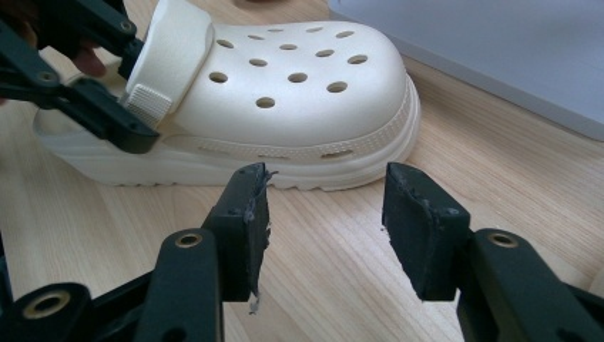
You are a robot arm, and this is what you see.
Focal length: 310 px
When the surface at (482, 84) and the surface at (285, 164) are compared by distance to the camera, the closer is the surface at (285, 164).
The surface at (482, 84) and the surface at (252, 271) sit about 20.2 cm from each other.
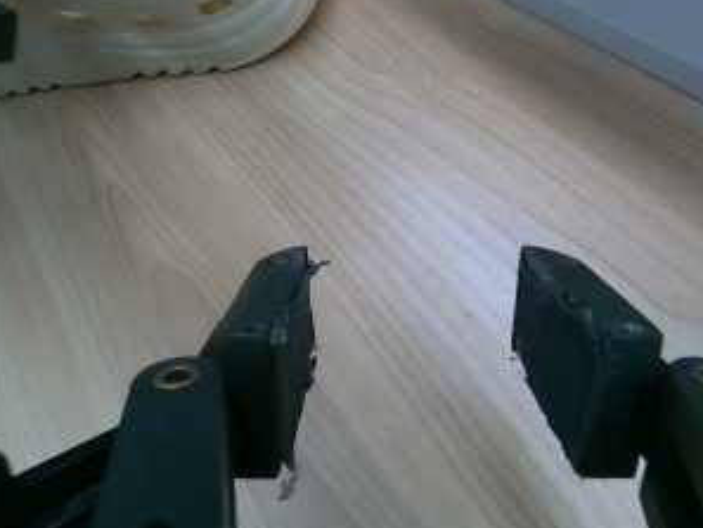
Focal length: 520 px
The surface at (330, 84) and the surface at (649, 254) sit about 15.3 cm from each other.
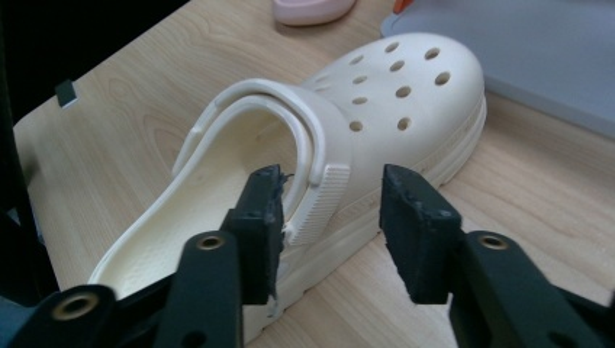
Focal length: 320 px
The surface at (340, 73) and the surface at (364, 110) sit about 4.0 cm from each other.
